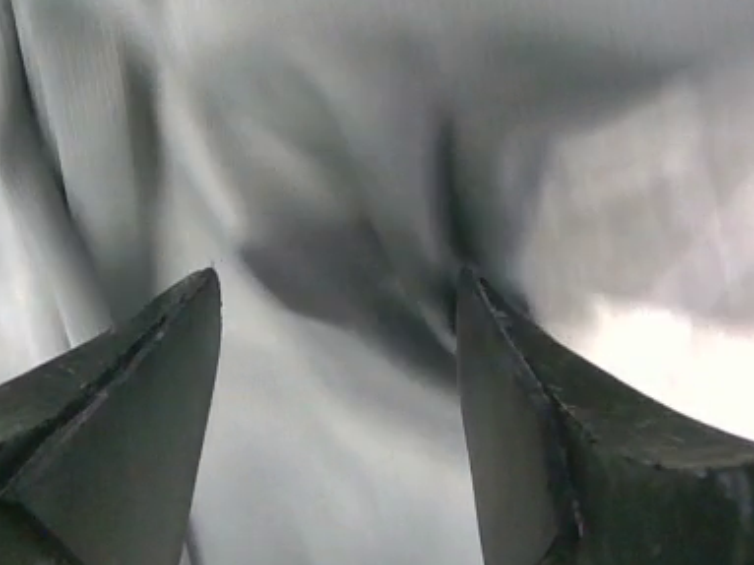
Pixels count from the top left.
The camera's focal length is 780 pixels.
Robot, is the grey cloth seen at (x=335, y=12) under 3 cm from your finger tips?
No
